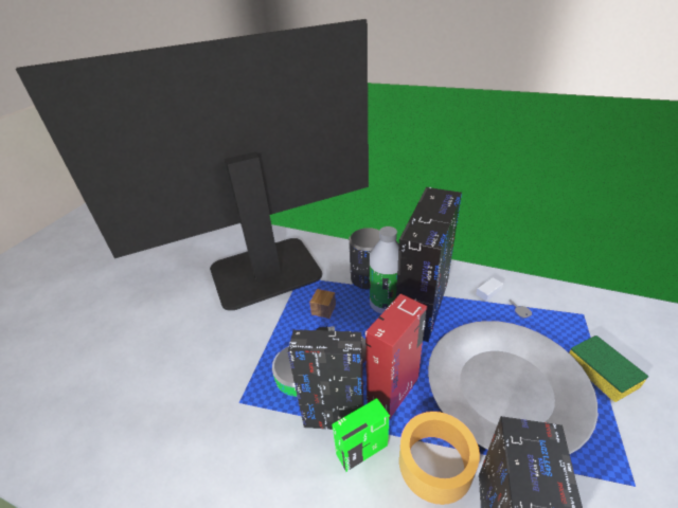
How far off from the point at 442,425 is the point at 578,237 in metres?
2.180

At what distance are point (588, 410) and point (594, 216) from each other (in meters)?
2.297

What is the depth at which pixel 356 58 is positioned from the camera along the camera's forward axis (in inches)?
27.52

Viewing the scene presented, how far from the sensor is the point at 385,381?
1.797 ft

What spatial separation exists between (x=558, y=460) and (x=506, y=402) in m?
0.211

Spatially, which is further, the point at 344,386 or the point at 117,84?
the point at 117,84

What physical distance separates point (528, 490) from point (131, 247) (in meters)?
0.689

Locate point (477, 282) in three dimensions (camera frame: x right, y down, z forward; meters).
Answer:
(0.287, 0.058, 0.826)

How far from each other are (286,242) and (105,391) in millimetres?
465

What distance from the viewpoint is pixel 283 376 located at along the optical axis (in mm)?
629

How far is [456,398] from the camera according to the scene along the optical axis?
24.07 inches

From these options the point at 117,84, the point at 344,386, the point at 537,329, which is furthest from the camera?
the point at 537,329

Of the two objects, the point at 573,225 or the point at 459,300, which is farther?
the point at 573,225

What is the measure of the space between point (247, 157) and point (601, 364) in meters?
0.667

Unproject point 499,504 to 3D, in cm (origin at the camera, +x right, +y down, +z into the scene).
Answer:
(16.7, 26.1, 41.5)

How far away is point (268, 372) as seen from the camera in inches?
26.72

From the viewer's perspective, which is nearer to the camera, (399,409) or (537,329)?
(399,409)

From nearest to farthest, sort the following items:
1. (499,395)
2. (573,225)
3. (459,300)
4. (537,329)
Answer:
(499,395) → (537,329) → (459,300) → (573,225)

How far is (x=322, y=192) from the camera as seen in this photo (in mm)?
824

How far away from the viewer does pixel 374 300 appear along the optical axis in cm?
75.9

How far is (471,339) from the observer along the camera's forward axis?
0.694 meters

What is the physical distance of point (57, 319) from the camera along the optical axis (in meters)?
0.808

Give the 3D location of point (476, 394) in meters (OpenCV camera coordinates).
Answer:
(0.214, 0.219, 0.621)
